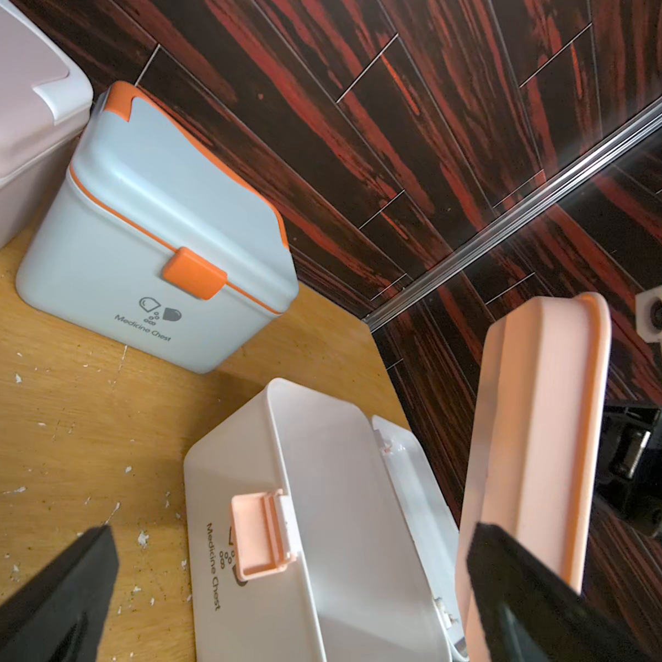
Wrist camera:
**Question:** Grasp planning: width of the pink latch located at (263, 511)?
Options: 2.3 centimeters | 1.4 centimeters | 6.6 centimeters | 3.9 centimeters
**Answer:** 3.9 centimeters

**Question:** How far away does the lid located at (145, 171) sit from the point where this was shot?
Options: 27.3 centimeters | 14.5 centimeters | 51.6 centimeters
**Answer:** 27.3 centimeters

